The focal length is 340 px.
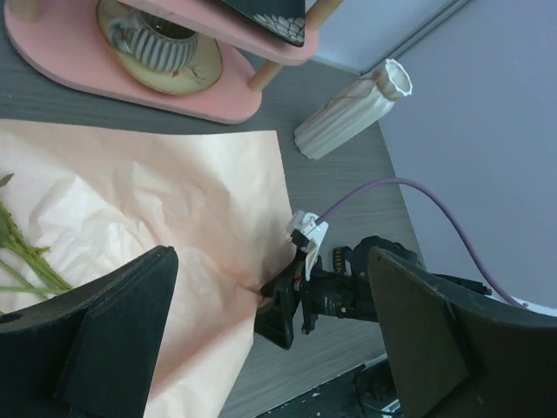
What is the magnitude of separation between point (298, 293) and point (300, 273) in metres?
0.024

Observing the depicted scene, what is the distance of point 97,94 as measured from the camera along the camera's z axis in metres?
0.486

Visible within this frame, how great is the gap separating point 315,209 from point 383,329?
0.562 m

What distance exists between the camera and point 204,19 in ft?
1.321

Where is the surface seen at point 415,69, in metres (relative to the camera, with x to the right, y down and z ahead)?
(0.363, -0.377, 0.904)

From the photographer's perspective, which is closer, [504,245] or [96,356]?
[96,356]

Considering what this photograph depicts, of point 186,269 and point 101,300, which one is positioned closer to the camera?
point 101,300

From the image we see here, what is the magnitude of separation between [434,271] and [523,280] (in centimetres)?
19.6

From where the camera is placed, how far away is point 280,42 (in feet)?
1.536

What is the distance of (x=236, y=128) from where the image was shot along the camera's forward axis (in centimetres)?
63.3

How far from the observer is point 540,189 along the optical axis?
0.699 m

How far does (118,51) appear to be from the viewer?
0.476 meters

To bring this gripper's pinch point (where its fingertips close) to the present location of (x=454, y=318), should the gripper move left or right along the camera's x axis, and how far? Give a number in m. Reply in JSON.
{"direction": "right", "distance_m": 0.044}

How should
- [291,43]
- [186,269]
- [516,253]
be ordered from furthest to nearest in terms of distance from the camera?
[516,253] > [186,269] > [291,43]

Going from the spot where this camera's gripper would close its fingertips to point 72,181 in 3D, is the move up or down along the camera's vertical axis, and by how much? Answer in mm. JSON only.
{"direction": "up", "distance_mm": 56}

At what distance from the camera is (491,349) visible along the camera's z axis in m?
0.064

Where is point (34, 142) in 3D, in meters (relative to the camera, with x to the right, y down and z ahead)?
(-0.309, -0.086, 0.426)

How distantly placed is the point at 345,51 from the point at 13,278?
2.893ft

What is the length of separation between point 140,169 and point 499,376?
1.662ft

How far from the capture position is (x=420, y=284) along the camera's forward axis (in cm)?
9.6

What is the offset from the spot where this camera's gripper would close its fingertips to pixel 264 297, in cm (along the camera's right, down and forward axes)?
(-2.1, 11.8, 38.8)

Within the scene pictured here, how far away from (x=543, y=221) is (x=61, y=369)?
0.862 m

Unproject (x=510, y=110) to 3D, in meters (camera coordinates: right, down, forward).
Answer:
(0.505, -0.220, 0.738)

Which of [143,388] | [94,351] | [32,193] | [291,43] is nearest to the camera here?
[94,351]

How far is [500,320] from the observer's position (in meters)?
0.066

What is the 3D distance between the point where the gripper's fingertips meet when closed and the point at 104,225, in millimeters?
370

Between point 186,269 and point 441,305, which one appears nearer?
point 441,305
